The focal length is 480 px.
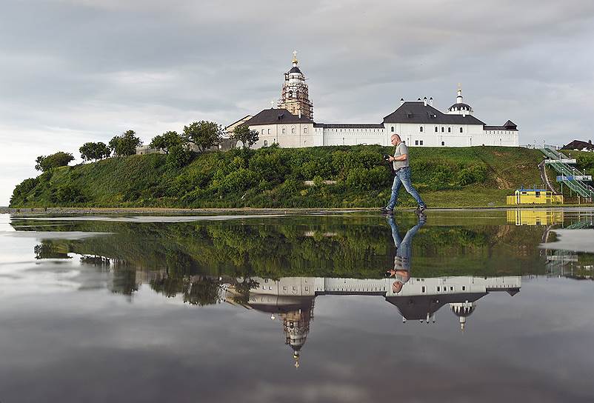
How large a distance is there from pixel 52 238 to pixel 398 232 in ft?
36.6

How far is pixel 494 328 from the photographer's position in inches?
175

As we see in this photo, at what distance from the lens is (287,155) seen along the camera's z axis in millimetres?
76562

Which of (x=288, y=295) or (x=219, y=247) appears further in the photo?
(x=219, y=247)

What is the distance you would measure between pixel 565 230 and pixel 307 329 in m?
14.8

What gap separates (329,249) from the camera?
1133 cm

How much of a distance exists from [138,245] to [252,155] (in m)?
66.0

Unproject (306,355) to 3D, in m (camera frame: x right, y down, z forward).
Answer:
(0.08, 1.21, 3.79)

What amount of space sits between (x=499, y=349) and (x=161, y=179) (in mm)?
78700

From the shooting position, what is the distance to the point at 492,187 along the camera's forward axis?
64.1 metres

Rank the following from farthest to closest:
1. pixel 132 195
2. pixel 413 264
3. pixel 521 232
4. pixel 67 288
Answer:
1. pixel 132 195
2. pixel 521 232
3. pixel 413 264
4. pixel 67 288

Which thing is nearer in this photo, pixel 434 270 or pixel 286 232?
pixel 434 270

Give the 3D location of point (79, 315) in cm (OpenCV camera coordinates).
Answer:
(-236, 124, 523)

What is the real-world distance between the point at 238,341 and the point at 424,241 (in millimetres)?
9071

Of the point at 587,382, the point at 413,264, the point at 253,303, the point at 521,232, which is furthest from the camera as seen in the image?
the point at 521,232

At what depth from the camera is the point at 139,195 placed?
72688 millimetres

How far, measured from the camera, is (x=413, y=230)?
16.3m

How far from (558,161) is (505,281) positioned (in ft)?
243

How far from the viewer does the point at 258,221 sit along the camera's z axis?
24.2m

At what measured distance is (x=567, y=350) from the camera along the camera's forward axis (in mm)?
3801

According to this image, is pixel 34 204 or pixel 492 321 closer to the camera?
pixel 492 321

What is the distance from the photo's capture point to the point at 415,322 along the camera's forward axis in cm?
468

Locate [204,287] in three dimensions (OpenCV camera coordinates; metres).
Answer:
(-1.29, 1.21, 6.73)
